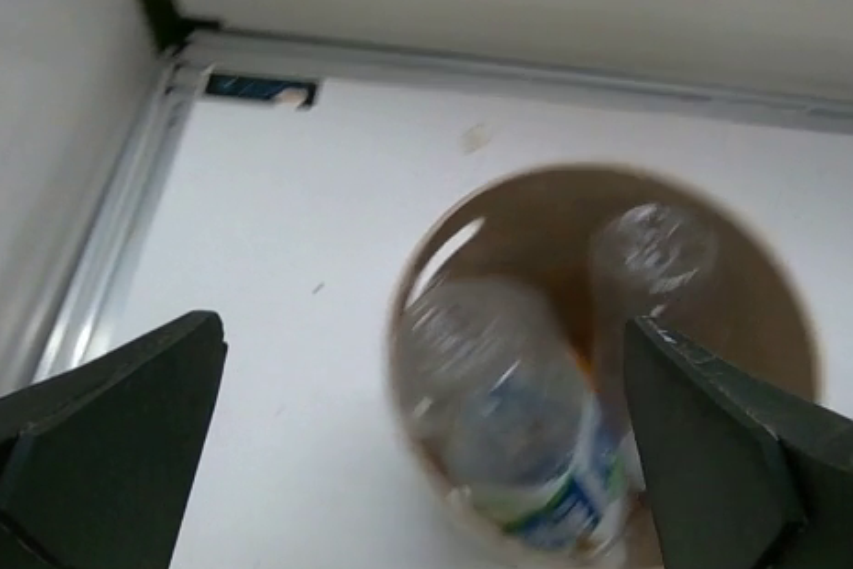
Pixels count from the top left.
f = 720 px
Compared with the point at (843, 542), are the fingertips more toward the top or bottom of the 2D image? Top.
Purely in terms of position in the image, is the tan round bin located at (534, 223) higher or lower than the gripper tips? Higher.
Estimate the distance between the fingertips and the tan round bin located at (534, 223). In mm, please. Roughly 247 millimeters.
